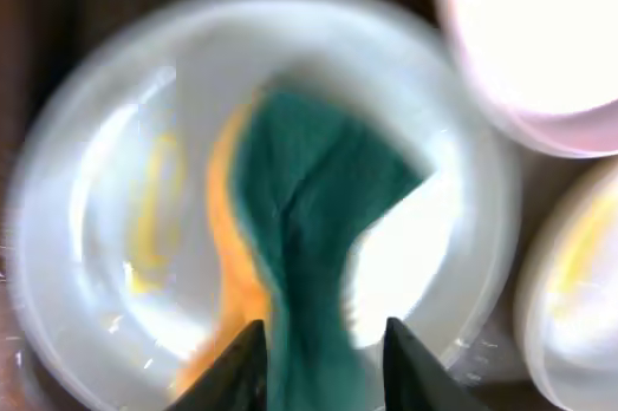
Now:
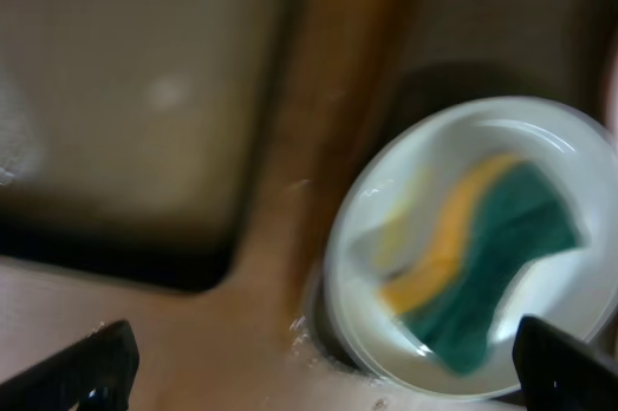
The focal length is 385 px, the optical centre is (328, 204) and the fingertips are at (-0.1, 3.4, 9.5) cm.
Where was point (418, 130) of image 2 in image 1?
[121, 58]
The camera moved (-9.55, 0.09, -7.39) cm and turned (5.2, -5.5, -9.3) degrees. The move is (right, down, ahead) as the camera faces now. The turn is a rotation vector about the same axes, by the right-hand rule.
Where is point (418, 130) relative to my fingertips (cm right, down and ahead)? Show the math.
Same point in image 1: (121, 58)
Lens distortion: small
Corrected for the turn = (121, 58) rotated by (-5.2, 5.5, 9.3) degrees = (193, 76)
Disparity in x = 193 - 418 = -225 px
Pixels from centre = 193 - 328 = -135 px
Depth = (focal length * move right - pixels from centre * move ahead) / disparity = (385 * (-9.55) - (-135) * (-7.39)) / (-225) = (-3676.75 - 997.65) / (-225) = -4674.4 / (-225) = 20.8 cm
Right of the camera = (x - centre x) * depth / focal length = (418 - 328) * 20.8 / 385 = 4.9 cm
Down from the camera = (y - centre y) * depth / focal length = (130 - 204) * 20.8 / 385 = -4.0 cm
Offset = (right, down, depth) - fingertips = (4.9, -4.0, 20.8) - (-0.1, 3.4, 9.5) = (5.0, -7.4, 11.3) cm
Would closing now pinch that exact spot? no
